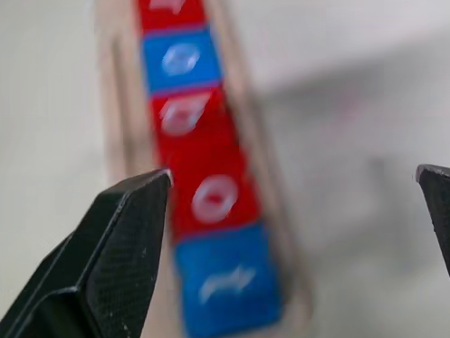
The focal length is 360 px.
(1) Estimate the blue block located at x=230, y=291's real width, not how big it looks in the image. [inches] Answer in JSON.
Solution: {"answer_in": 1.2}
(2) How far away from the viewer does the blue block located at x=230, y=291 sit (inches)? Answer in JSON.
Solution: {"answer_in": 4.2}
